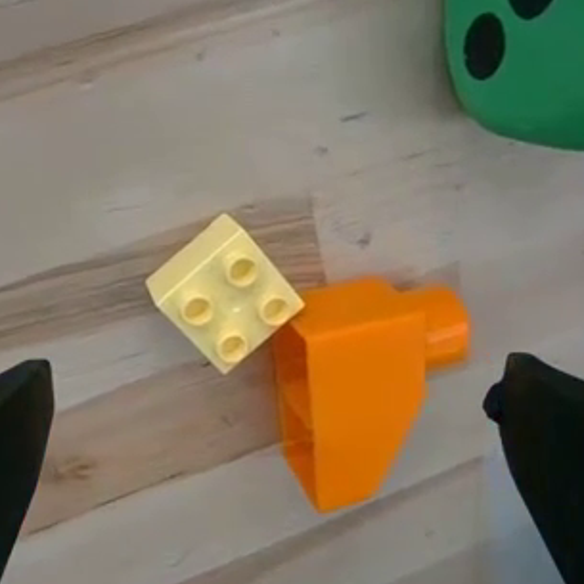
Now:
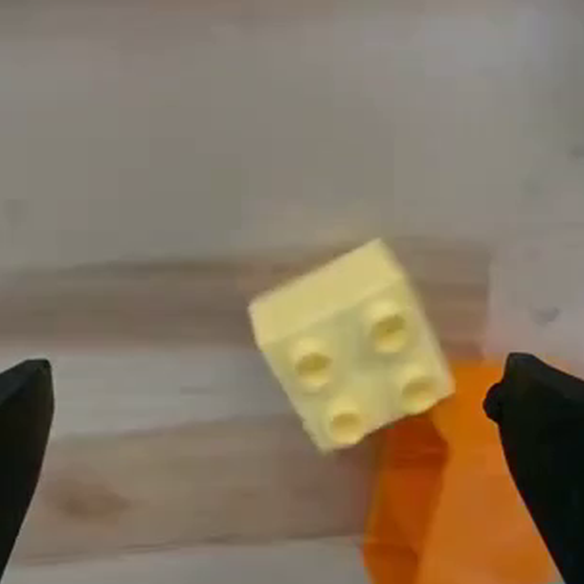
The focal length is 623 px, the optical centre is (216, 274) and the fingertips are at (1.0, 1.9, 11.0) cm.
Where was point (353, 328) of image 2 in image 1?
[217, 274]
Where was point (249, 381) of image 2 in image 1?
[164, 340]
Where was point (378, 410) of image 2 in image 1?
[254, 330]
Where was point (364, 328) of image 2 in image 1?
[225, 272]
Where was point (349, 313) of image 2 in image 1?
[212, 264]
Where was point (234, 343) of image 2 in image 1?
[146, 313]
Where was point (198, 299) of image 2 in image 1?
[109, 285]
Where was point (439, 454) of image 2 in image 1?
[302, 349]
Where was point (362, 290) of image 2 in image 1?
[218, 246]
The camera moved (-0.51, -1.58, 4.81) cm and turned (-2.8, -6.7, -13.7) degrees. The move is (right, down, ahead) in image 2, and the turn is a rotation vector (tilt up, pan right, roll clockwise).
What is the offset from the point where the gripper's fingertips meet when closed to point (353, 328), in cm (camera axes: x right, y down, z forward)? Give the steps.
In image 1: (217, 274)
Lens distortion: small
Without the rotation = (217, 274) rotated by (2.8, 6.7, 13.7) degrees = (293, 253)
Parallax in y = 253 - 328 = -75 px
Pixels from centre = 253 - 274 = -21 px
Depth = (focal length × move down - pixels from centre × move ahead) / parallax = (623 × (-1.58) - (-21) × 4.81) / (-75) = (-984.34 - (-101.01)) / (-75) = -883.33 / (-75) = 11.8 cm
Right of the camera = (x - centre x) × depth / focal length = (353 - 216) × 11.8 / 623 = 2.6 cm
Down from the camera = (y - centre y) × depth / focal length = (328 - 274) × 11.8 / 623 = 1.0 cm
From the fingertips = (right, down, depth) - fingertips = (2.6, 1.0, 11.8) - (1.0, 1.9, 11.0) = (1.6, -0.9, 0.8) cm
Between the fingers? maybe
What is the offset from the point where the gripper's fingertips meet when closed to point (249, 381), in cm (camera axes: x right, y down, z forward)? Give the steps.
In image 1: (164, 340)
Lens distortion: small
Without the rotation = (164, 340) rotated by (2.8, 6.7, 13.7) degrees = (226, 304)
Parallax in y = 304 - 381 = -77 px
Pixels from centre = 304 - 274 = 30 px
Depth = (focal length × move down - pixels from centre × move ahead) / parallax = (623 × (-1.58) - 30 × 4.81) / (-77) = (-984.34 - 144.3) / (-77) = -1128.64 / (-77) = 14.7 cm
Right of the camera = (x - centre x) × depth / focal length = (249 - 216) × 14.7 / 623 = 0.8 cm
Down from the camera = (y - centre y) × depth / focal length = (381 - 274) × 14.7 / 623 = 2.5 cm
From the fingertips = (right, down, depth) - fingertips = (0.8, 2.5, 14.7) - (1.0, 1.9, 11.0) = (-0.2, 0.6, 3.7) cm
Between the fingers? no
